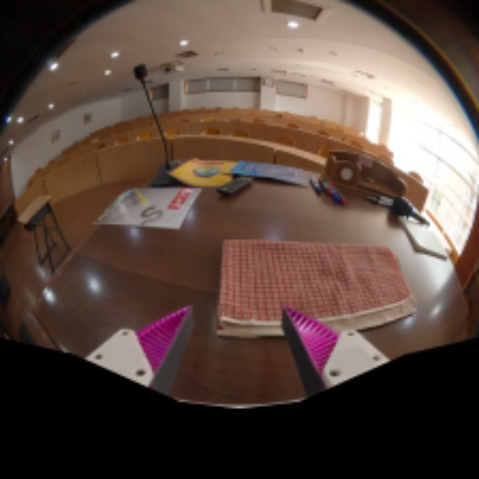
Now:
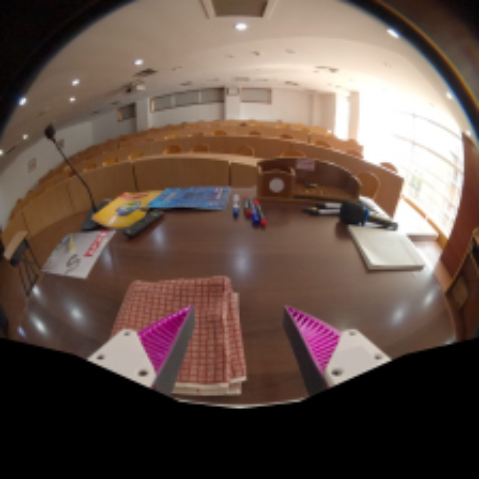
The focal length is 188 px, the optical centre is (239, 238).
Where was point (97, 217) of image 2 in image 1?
[175, 173]
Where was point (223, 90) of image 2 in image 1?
[259, 80]
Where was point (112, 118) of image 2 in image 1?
[142, 97]
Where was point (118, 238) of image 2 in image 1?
[208, 195]
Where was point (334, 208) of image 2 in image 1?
[387, 201]
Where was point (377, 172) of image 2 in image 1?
[406, 179]
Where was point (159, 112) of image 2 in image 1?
[193, 95]
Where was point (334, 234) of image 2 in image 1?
[391, 220]
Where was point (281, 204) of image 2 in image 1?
[348, 190]
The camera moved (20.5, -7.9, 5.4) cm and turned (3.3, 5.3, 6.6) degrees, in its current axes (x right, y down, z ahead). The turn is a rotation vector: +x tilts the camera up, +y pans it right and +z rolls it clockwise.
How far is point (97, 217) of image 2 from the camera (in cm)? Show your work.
Match in image 1: (175, 173)
Lens distortion: too large to triangulate
Depth ≈ 50.3 cm
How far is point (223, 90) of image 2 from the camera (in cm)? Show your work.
Match in image 1: (259, 80)
Lens distortion: too large to triangulate
Depth ≈ 522.3 cm
